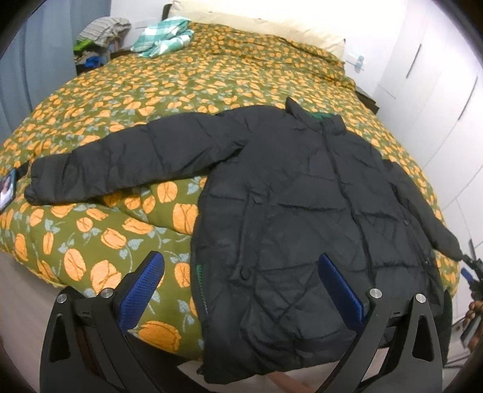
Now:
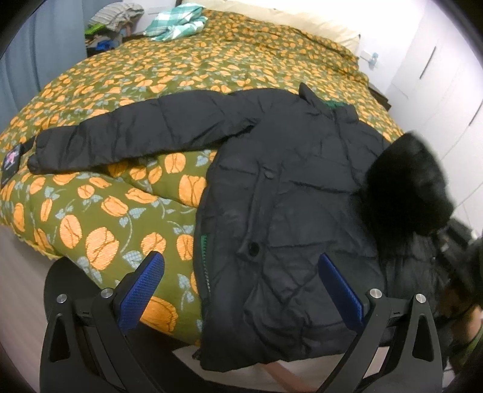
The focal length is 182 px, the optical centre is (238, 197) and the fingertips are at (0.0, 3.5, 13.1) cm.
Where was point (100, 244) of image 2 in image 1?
[104, 276]
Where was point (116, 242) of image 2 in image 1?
[118, 274]
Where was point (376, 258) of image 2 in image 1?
[366, 270]
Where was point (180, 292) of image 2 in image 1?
[181, 316]
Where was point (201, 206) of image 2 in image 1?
[195, 236]
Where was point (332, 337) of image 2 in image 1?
[324, 348]
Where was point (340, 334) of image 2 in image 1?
[332, 344]
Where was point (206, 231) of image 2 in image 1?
[201, 260]
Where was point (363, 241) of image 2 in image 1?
[352, 257]
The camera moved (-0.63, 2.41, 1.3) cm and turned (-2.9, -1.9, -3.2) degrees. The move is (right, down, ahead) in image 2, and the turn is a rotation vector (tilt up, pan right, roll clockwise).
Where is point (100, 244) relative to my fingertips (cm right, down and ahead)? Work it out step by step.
In image 1: (104, 276)
Lens distortion: too large to triangulate
Estimated depth ≈ 14.9 cm
Right of the camera ≈ -14.7 cm
Down from the camera ≈ 5.0 cm
Offset = (right, down, depth) − fingertips = (-14.7, 5.0, 14.9) − (0.0, 3.5, 13.1) = (-14.7, 1.5, 1.8) cm
Would closing now pinch that exact spot? no
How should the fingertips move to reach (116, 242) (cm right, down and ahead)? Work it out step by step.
In image 1: (118, 274)
Lens distortion: too large to triangulate
Estimated depth ≈ 16.0 cm
Right of the camera ≈ -13.2 cm
Down from the camera ≈ 5.0 cm
Offset = (right, down, depth) − fingertips = (-13.2, 5.0, 16.0) − (0.0, 3.5, 13.1) = (-13.2, 1.5, 2.9) cm
Would closing now pinch that exact spot? no
